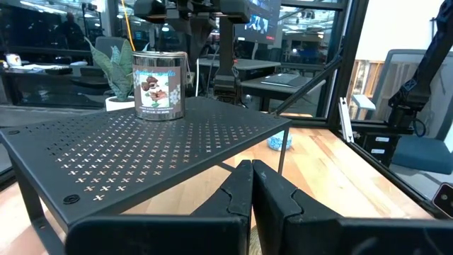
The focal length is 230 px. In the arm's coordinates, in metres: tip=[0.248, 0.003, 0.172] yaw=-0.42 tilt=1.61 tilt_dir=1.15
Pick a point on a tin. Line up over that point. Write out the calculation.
Tin: pixel (159, 83)
Spot straight below the gripper: below the picture
Error right in the picture ≈ -0.109 m
Error up in the picture ≈ 0.229 m
Picture right, in the arm's axes = (cos(yaw), sin(yaw)) = (cos(-0.42), sin(-0.42)) = (0.913, -0.408)
Picture up, in the arm's axes = (-sin(yaw), cos(yaw)) = (0.408, 0.913)
Move = error right * picture right + error up * picture up = -0.109 * (0.913, -0.408) + 0.229 * (0.408, 0.913) = (-0.006, 0.254) m
Target = tip + move = (0.248, 0.003) + (-0.006, 0.254) = (0.242, 0.257) m
Length of the move = sqrt((-0.006)^2 + 0.254^2) = 0.254 m
Lined up before the move (within 0.02 m)? 0.254 >= 0.02, so no
